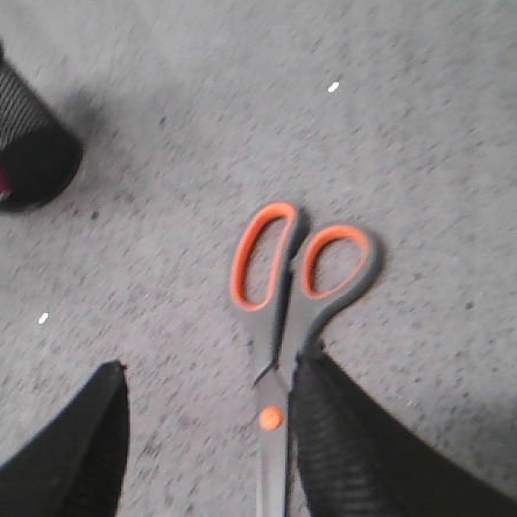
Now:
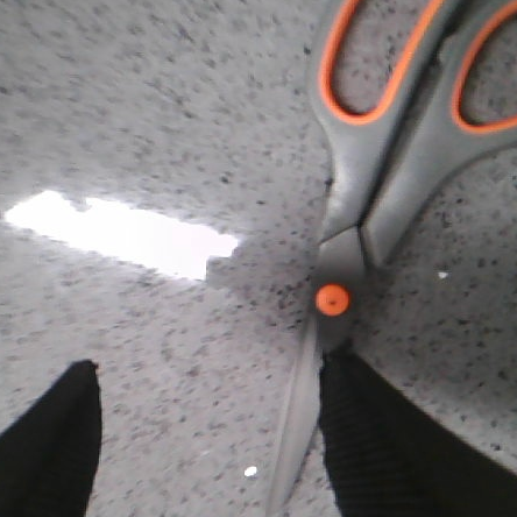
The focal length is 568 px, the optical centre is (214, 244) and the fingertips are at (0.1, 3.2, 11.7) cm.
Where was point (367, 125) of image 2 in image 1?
[263, 307]
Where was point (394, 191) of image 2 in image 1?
[288, 340]
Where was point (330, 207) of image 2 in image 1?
[254, 360]
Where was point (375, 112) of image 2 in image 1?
[266, 299]
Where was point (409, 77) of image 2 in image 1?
[278, 279]
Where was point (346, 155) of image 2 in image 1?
[256, 327]
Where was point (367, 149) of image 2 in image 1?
[266, 321]
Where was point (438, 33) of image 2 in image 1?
[287, 257]
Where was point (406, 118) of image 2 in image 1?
[284, 300]
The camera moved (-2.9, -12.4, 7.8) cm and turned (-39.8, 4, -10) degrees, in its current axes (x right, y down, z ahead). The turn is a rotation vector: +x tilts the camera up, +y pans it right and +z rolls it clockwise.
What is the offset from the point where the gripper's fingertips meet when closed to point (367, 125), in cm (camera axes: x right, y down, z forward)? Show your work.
In image 1: (263, 307)
Lens distortion: small
With the camera's turn undone = (263, 307) rotated by (39.8, -4, 10) degrees = (253, -123)
Disparity in y = -123 - 125 = -248 px
Pixels from centre = -123 - 244 = -367 px
Depth = (focal length * move down - pixels from centre * move ahead) / disparity = (568 * (-12.4) - (-367) * 7.8) / (-248) = (-7043.2 - (-2862.6)) / (-248) = -4180.6 / (-248) = 16.9 cm
Right of the camera = (x - centre x) * depth / focal length = (367 - 214) * 16.9 / 568 = 4.6 cm
Down from the camera = (y - centre y) * depth / focal length = (125 - 244) * 16.9 / 568 = -3.5 cm
Offset = (right, down, depth) - fingertips = (4.6, -3.5, 16.9) - (0.1, 3.2, 11.7) = (4.5, -6.7, 5.2) cm
Between the fingers? no
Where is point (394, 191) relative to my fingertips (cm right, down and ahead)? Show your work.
In image 1: (288, 340)
Lens distortion: small
With the camera's turn undone = (288, 340) rotated by (39.8, -4, 10) degrees = (272, -73)
Disparity in y = -73 - 191 = -264 px
Pixels from centre = -73 - 244 = -317 px
Depth = (focal length * move down - pixels from centre * move ahead) / disparity = (568 * (-12.4) - (-317) * 7.8) / (-264) = (-7043.2 - (-2472.6)) / (-264) = -4570.6 / (-264) = 17.3 cm
Right of the camera = (x - centre x) * depth / focal length = (394 - 214) * 17.3 / 568 = 5.5 cm
Down from the camera = (y - centre y) * depth / focal length = (191 - 244) * 17.3 / 568 = -1.6 cm
Offset = (right, down, depth) - fingertips = (5.5, -1.6, 17.3) - (0.1, 3.2, 11.7) = (5.4, -4.8, 5.6) cm
Between the fingers? no
